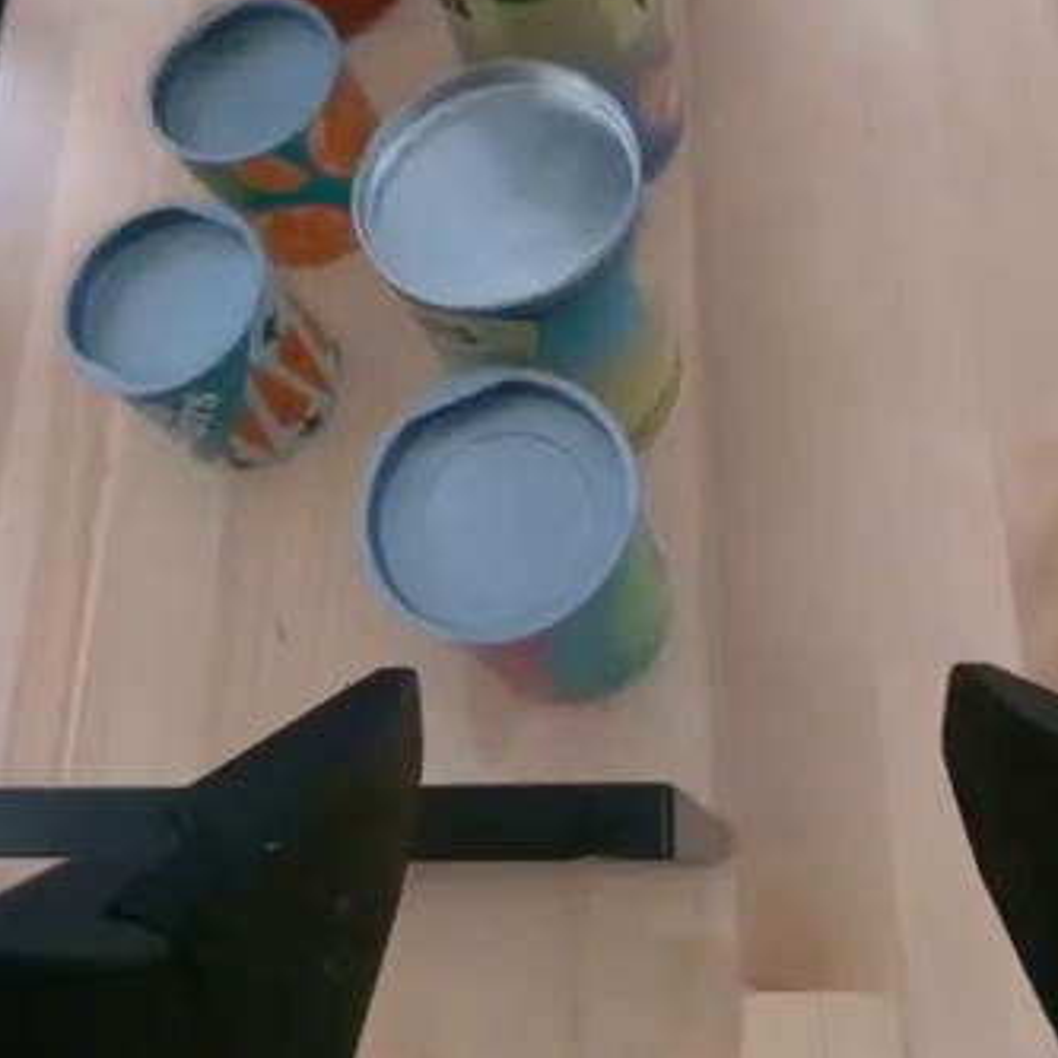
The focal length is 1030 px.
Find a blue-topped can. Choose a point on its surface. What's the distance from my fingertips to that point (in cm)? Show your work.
Where the fingertips would meet: at (705, 720), depth ~ 10.9 cm
Blue-topped can: at (516, 567), depth ~ 22.7 cm
Ahead = object depth - fingertip depth = 22.7 - 10.9 = 11.8 cm
Right of the fingertips ~ -3.0 cm
Down from the fingertips ~ -1.4 cm
Total distance = sqrt(ahead**2 + right**2 + down**2) = sqrt(11.8**2 + (-3.0)**2 + (-1.4)**2) = 12.3 cm
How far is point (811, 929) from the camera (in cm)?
30.9
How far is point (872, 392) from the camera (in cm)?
36.0
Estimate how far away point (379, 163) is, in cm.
24.6
